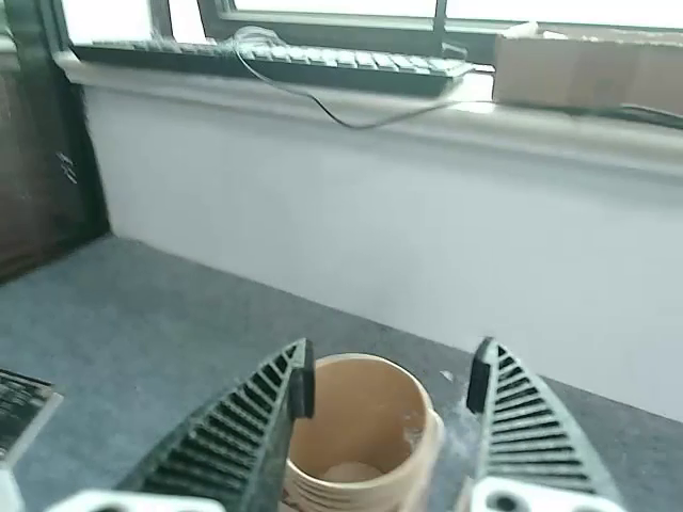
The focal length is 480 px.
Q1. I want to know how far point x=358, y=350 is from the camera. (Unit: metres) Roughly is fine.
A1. 0.53 m

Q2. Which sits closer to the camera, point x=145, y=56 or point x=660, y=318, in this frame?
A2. point x=660, y=318

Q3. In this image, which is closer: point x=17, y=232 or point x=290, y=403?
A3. point x=290, y=403

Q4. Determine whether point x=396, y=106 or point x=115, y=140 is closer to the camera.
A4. point x=396, y=106

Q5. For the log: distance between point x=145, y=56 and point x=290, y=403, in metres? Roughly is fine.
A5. 0.57 m

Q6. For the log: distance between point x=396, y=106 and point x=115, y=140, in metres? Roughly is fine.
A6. 0.45 m

